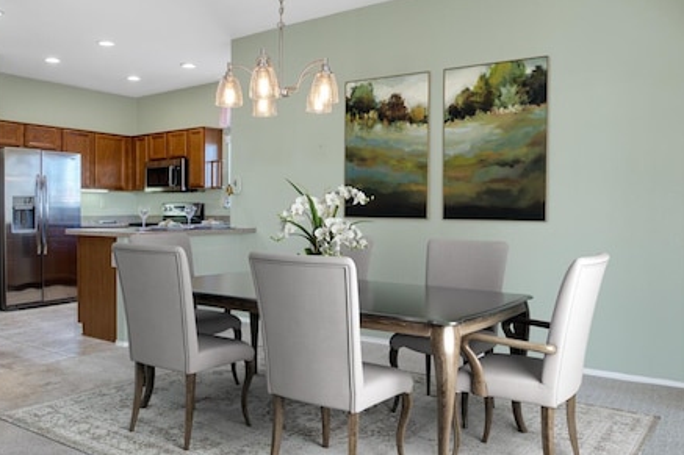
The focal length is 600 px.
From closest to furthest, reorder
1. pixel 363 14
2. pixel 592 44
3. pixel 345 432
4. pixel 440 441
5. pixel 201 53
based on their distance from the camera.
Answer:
pixel 440 441 → pixel 345 432 → pixel 592 44 → pixel 363 14 → pixel 201 53

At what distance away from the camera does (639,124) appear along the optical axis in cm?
392

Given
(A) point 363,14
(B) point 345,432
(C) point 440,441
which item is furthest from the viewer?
(A) point 363,14

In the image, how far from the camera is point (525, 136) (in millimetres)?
4215

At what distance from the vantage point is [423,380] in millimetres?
3896

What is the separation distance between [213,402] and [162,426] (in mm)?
438

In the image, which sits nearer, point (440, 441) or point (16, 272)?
point (440, 441)

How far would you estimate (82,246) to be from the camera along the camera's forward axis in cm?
507

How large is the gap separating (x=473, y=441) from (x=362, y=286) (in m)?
0.91

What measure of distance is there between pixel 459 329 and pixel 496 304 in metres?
0.44

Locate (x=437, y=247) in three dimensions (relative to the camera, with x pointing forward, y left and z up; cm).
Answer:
(361, -56, -12)

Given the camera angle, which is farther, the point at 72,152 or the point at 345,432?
the point at 72,152

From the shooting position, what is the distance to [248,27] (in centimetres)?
531

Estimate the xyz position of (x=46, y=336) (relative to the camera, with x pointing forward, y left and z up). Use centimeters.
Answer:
(498, 252, -94)

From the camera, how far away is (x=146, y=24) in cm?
509

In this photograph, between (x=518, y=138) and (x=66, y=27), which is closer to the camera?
(x=518, y=138)

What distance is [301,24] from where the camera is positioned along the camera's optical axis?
524 cm

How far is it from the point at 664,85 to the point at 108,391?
385 centimetres

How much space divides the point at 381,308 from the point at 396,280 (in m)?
2.31

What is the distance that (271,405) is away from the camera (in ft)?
10.9

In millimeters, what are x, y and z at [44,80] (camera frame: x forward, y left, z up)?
(6986, 3586, 1775)

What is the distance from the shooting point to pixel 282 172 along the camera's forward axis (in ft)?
17.6

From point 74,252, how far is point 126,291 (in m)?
4.41
